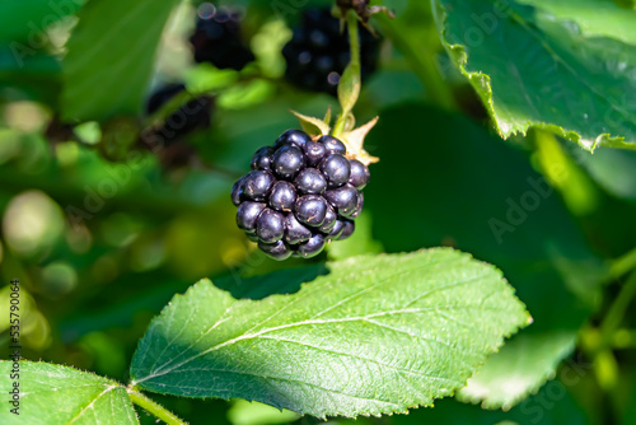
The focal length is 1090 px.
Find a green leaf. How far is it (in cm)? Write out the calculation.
Pixel: (337, 336)
Endpoints: (131, 367), (524, 313)
Size in pixels = √((524 − 131)² + (367 − 313)²) = 397 px
Actual size ≈ 6.1 cm
Distance = focal length × actual size ÷ size in pixels = 1090 × 6.1 ÷ 397 = 16.7 cm
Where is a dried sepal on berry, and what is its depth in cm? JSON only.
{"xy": [359, 143], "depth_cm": 17.3}
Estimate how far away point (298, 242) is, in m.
0.161
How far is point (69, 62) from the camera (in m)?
0.218
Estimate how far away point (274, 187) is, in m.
0.162
